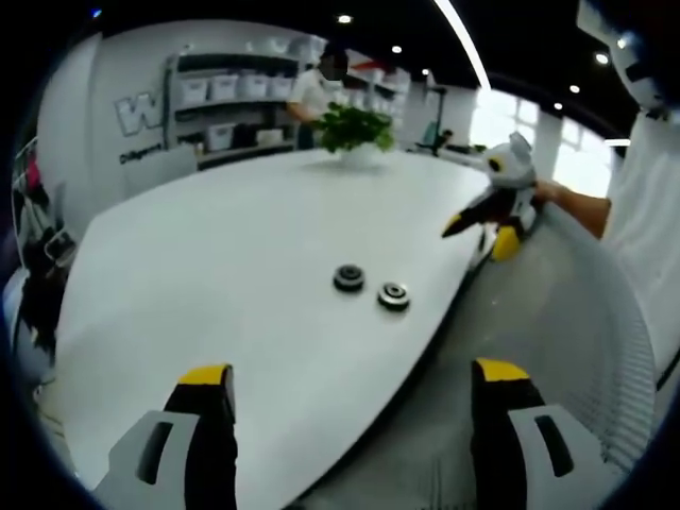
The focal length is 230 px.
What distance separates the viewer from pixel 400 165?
3.832 feet

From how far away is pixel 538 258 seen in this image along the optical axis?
0.709ft

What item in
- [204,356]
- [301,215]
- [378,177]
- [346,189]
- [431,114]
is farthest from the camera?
[431,114]

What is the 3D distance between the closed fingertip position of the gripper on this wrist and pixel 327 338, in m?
0.13

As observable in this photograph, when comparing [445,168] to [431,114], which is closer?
[445,168]

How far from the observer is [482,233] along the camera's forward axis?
20.89 inches

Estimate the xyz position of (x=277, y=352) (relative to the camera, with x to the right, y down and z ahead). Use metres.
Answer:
(-0.074, 0.095, 0.216)

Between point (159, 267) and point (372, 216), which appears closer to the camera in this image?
point (159, 267)

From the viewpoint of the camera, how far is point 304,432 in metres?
0.15

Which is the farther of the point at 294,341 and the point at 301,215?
the point at 301,215

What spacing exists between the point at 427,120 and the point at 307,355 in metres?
5.25

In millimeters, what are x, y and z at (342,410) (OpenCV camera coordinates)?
(-5, 133, 171)

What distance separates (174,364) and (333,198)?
53.8cm

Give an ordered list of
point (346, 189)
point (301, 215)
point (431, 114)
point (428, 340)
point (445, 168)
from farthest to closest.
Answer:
point (431, 114)
point (445, 168)
point (346, 189)
point (301, 215)
point (428, 340)

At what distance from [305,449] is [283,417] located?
3.7 cm

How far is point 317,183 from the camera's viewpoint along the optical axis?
715 millimetres

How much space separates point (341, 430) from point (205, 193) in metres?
0.75

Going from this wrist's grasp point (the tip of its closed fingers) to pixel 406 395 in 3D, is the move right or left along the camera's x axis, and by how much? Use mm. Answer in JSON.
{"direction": "right", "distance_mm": 60}

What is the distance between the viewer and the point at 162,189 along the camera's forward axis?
2.321 ft

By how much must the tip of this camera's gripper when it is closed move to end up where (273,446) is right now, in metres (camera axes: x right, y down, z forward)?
(-0.066, 0.096, 0.018)

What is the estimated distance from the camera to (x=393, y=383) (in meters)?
0.20

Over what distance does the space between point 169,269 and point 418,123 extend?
526.5 centimetres

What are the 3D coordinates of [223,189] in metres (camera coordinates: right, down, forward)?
(-0.416, -0.242, 0.646)

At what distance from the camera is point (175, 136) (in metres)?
1.58

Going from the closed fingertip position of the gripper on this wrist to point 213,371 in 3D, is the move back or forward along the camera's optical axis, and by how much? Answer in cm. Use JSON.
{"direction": "back", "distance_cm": 3.0}

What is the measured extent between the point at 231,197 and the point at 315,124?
0.53m

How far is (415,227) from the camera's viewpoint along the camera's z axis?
48.5cm
